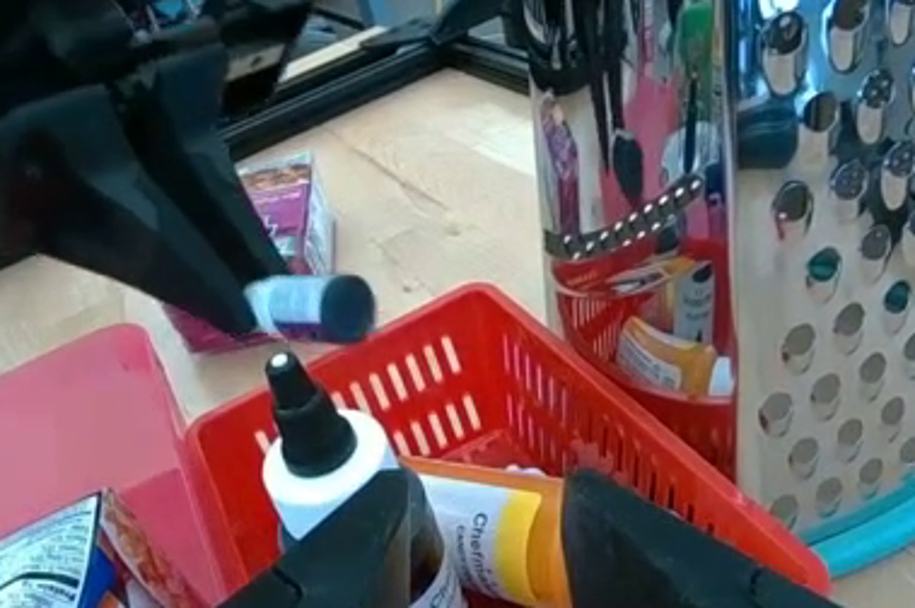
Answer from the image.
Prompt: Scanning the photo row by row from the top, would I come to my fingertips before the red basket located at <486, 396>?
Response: no

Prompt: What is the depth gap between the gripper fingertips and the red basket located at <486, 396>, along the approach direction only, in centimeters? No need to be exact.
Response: 16 cm

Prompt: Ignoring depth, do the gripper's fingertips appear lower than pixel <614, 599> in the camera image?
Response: no

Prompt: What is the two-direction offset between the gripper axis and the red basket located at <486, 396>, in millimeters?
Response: right: 18 mm / down: 51 mm

